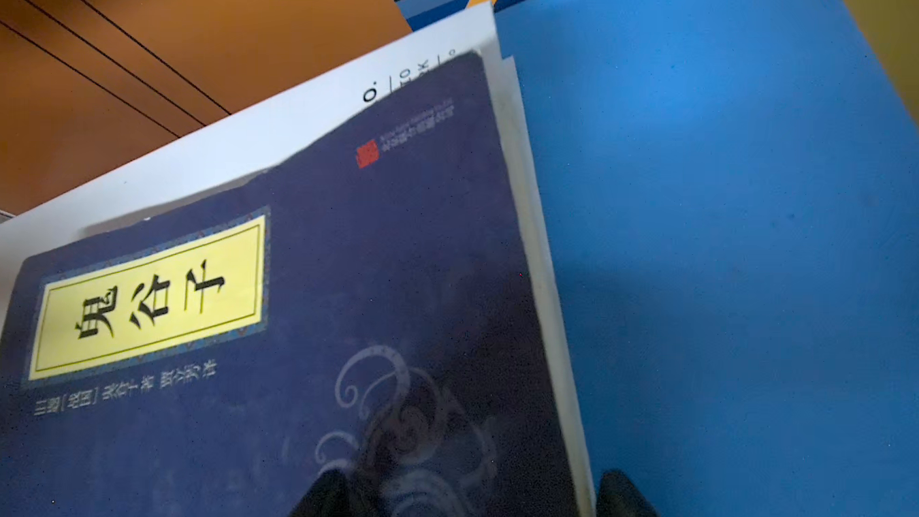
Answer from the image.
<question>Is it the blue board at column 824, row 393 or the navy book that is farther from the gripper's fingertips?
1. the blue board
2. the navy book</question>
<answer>1. the blue board</answer>
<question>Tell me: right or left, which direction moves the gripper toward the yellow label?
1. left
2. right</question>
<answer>1. left</answer>
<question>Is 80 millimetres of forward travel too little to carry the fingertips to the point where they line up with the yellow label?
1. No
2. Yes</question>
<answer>1. No</answer>
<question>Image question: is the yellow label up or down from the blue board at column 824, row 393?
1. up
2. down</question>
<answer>1. up</answer>
